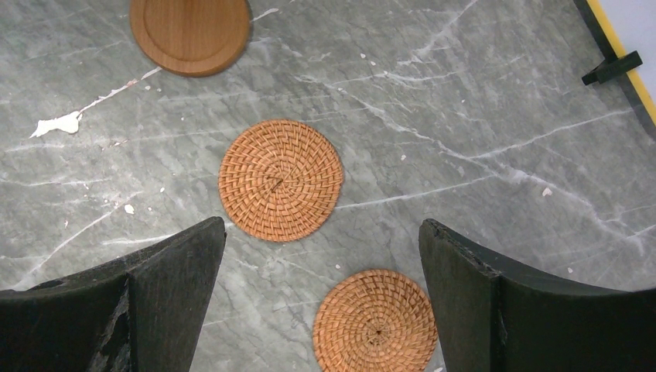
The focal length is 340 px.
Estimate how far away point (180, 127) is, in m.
0.27
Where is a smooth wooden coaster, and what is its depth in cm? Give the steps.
Pixel: (192, 32)
Edge pixels: (135, 38), (247, 38)
Size in the image = 247 − 135 = 112 px
Real size ≈ 8.5 cm
Depth = focal length × real size ÷ size in the image = 340 × 8.5 ÷ 112 = 25.8 cm
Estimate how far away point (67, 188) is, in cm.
25.5
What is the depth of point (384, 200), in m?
0.29
